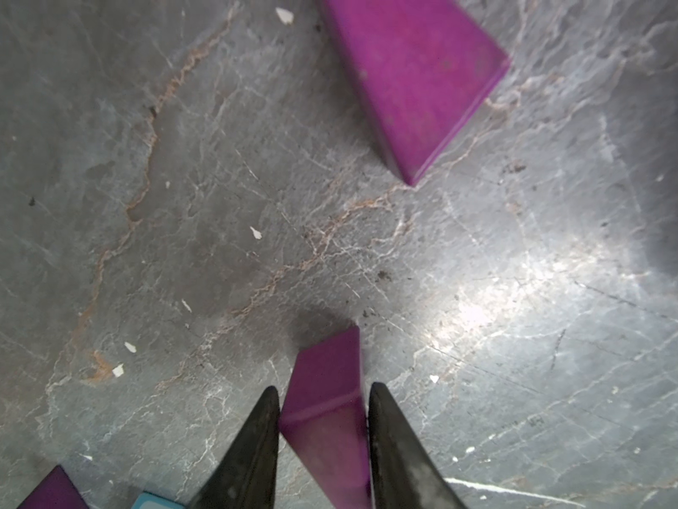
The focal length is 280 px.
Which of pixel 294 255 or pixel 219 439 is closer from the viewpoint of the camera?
pixel 294 255

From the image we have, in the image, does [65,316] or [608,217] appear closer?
[608,217]

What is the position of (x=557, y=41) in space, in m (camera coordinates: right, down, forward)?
(0.053, -0.048, 0.070)

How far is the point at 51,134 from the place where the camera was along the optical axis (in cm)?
8.3

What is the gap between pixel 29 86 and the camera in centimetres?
7.9

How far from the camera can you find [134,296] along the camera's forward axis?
0.10 metres

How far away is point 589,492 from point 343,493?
0.10 metres

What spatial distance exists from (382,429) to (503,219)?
2.50 inches

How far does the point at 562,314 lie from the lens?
9.3 centimetres

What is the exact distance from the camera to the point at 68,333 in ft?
0.36

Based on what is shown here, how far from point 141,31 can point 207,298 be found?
77mm

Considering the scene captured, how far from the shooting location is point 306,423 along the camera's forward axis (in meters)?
0.07

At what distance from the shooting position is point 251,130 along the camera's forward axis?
0.08 m

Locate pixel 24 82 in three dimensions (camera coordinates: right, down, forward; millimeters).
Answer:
(-95, -49, 79)

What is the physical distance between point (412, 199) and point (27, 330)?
15.7cm

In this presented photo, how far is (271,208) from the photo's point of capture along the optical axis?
3.43 inches

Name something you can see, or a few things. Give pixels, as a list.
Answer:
- purple wedge (327,370)
